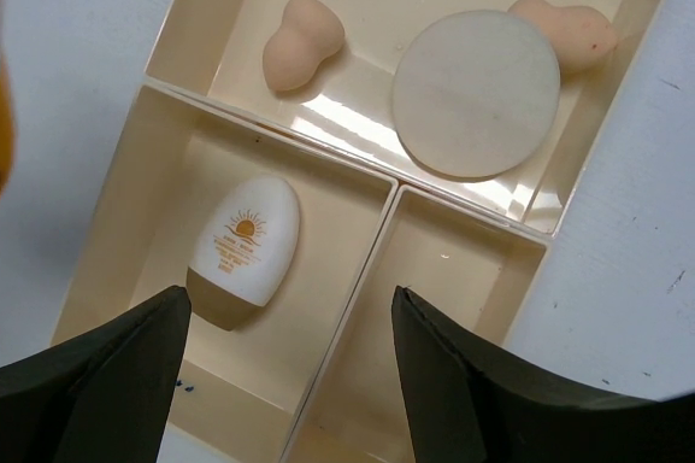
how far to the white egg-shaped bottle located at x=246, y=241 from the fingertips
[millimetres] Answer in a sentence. The white egg-shaped bottle located at x=246, y=241 sits 141 millimetres from the gripper's fingertips.
